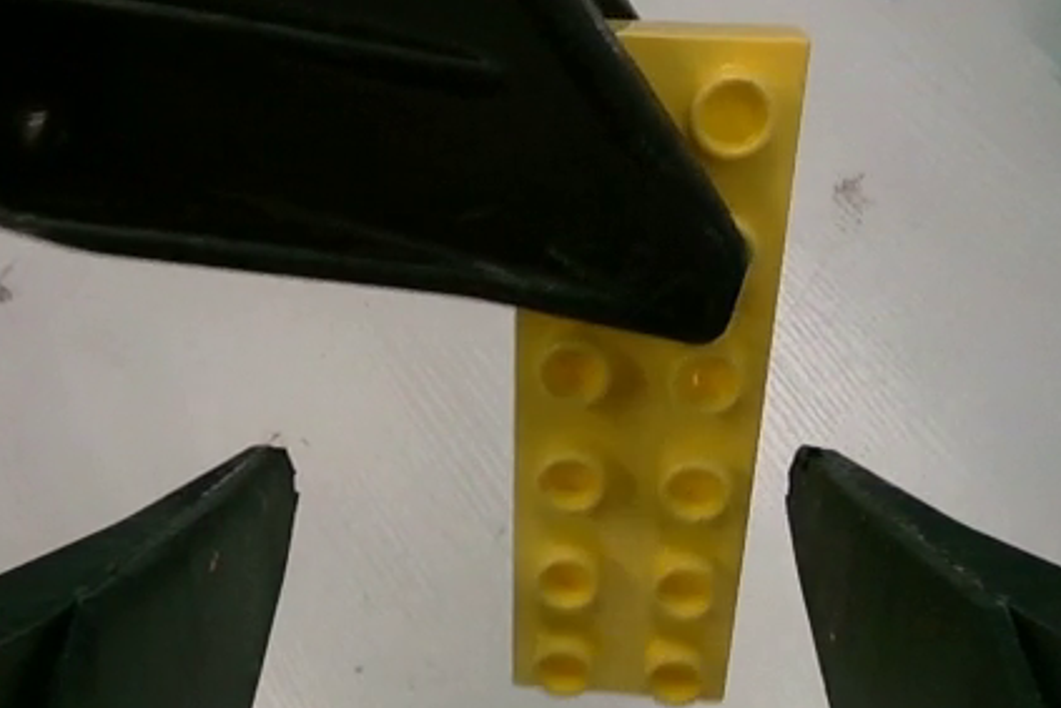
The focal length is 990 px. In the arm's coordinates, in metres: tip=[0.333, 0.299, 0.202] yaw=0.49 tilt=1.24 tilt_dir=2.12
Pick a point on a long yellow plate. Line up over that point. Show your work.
Long yellow plate: pixel (658, 460)
Going straight down, the gripper lands at: (536, 468)
Offset right in the image ≈ 0.020 m
Offset up in the image ≈ -0.004 m
Image right, in the arm's axes = (cos(yaw), sin(yaw)) = (cos(0.49), sin(0.49)) = (0.882, 0.471)
Image up, in the arm's axes = (-sin(yaw), cos(yaw)) = (-0.471, 0.882)
Move = offset right × image right + offset up × image up = 0.020 × (0.882, 0.471) + (-0.004) × (-0.471, 0.882) = (0.020, 0.006) m
New position = tip + move = (0.333, 0.299) + (0.020, 0.006) = (0.353, 0.305) m
Distance to move = √(0.020² + 0.006²) = 0.021 m
Lined up already (within 0.02 m)? 0.021 ≥ 0.02, so no
